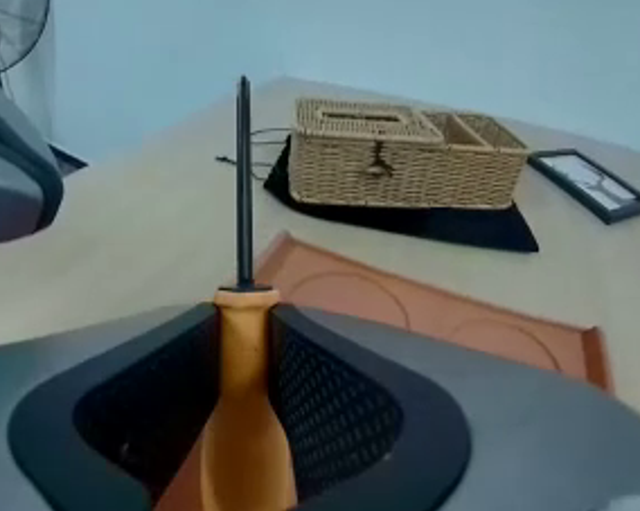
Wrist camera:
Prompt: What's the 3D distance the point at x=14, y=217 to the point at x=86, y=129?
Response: 1.800 meters.

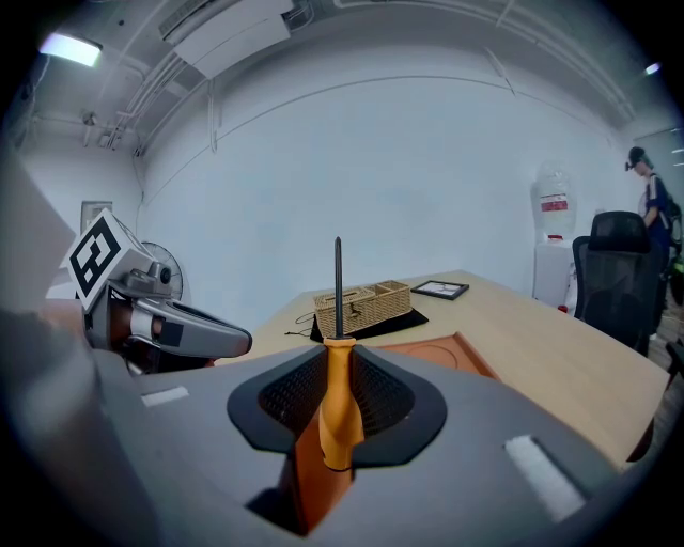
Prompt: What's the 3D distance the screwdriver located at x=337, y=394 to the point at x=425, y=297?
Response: 0.589 meters.

